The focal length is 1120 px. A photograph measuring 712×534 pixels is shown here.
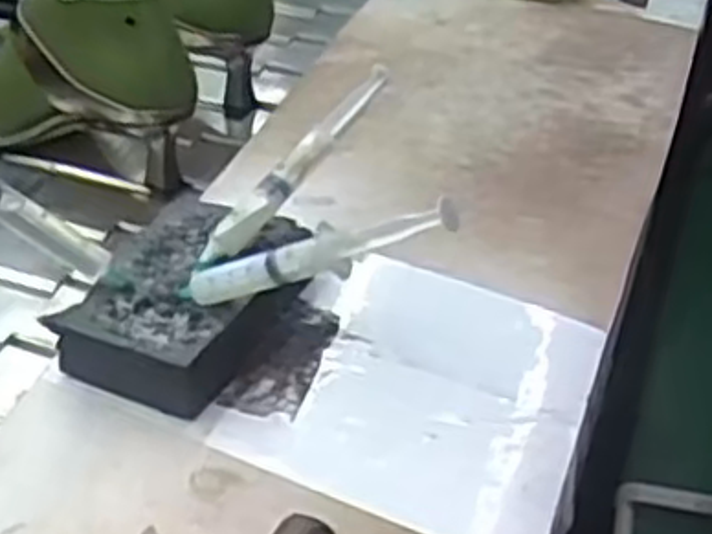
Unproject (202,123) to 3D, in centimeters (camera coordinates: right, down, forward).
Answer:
(-12.3, -11.5, 90.1)

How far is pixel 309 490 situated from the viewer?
48.9 cm

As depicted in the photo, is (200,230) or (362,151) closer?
(200,230)

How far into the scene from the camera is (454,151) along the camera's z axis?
2.382 feet

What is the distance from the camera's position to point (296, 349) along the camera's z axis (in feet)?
1.843

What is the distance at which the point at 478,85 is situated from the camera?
0.803 meters

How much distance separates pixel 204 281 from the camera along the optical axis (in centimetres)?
52.6

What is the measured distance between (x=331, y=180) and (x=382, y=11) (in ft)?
0.918

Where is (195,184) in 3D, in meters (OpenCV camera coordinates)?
(-0.115, -0.059, 0.801)

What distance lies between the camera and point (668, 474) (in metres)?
2.146

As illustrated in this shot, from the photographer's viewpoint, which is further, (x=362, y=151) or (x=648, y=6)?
(x=648, y=6)

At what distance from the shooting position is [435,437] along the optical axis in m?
0.523

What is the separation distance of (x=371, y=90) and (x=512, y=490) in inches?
9.12

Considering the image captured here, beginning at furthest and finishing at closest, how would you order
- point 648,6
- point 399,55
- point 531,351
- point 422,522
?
point 648,6, point 399,55, point 531,351, point 422,522

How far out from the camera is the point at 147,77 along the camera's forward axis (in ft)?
2.410

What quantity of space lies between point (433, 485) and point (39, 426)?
183 millimetres

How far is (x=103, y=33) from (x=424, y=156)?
0.224 meters

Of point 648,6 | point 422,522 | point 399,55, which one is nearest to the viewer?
point 422,522

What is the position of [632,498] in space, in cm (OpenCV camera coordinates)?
(32.7, 27.6, 136.4)

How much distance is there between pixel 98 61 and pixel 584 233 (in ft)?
1.086

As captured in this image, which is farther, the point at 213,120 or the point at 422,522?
the point at 213,120

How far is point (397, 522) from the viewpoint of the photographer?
48.2 centimetres

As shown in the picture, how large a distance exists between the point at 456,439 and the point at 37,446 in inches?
7.57
